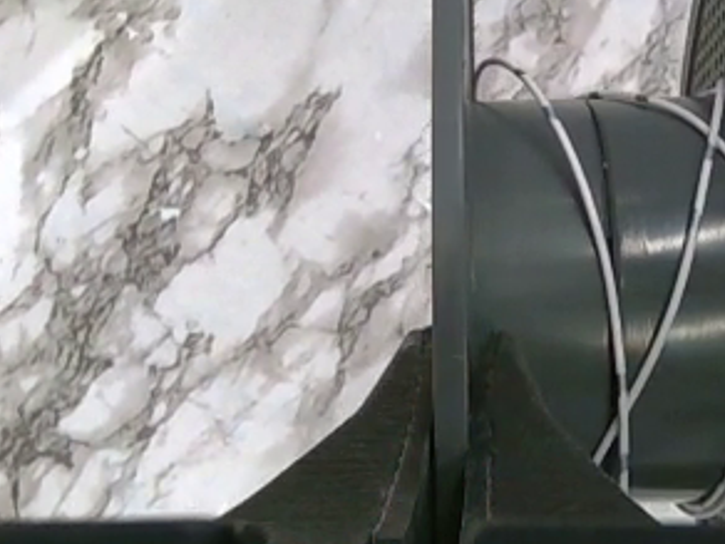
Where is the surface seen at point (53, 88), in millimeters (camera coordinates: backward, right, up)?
(-451, -135, 82)

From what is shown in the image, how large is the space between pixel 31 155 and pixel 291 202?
114mm

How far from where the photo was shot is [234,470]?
41.7cm

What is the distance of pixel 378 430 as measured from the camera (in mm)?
102

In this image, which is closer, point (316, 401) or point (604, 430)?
point (604, 430)

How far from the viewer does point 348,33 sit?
1.491 feet

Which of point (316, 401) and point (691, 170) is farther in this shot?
point (316, 401)

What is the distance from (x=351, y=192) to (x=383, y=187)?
14mm

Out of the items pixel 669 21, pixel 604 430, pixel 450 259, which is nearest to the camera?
pixel 450 259

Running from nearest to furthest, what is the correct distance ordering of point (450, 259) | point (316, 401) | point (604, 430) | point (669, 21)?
1. point (450, 259)
2. point (604, 430)
3. point (316, 401)
4. point (669, 21)

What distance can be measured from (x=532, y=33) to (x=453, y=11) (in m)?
0.357

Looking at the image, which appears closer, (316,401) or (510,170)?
(510,170)

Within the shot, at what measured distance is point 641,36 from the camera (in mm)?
452

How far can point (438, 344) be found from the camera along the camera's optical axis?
0.105 meters

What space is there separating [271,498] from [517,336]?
75 millimetres

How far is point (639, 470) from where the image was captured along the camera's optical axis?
0.160 metres

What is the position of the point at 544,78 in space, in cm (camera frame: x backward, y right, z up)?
(-44.9, 8.6, 9.1)

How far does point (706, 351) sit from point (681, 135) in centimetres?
3.9

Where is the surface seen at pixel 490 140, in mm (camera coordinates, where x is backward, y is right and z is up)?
(-168, 22, 23)

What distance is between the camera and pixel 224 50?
0.454 metres

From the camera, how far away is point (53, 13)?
0.458 metres

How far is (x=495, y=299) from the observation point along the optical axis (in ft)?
0.505

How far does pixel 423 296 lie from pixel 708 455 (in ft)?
0.902
